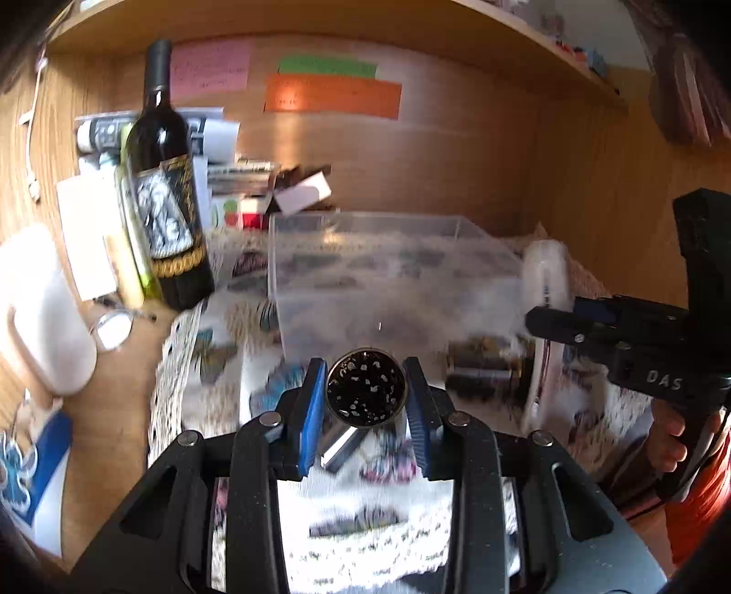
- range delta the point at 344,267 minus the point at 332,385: 25 cm
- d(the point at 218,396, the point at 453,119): 51 cm
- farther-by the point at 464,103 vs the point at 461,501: 34 cm
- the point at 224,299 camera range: 27 cm
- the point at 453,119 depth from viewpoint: 40 cm
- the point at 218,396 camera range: 18 cm
